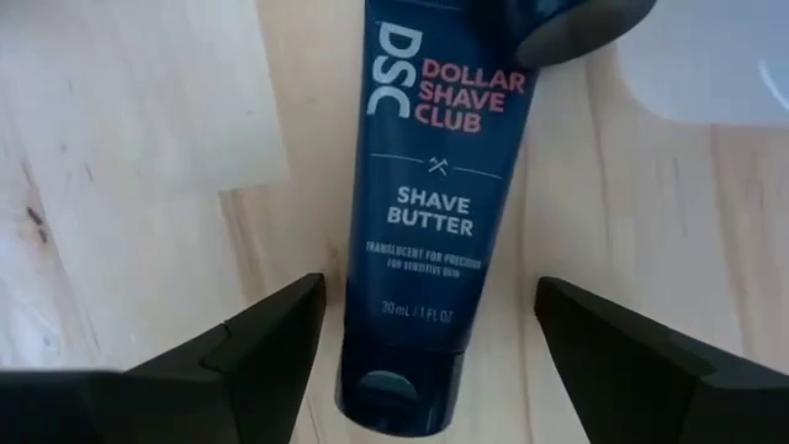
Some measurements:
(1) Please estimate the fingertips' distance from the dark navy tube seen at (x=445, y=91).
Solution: 5.5 cm
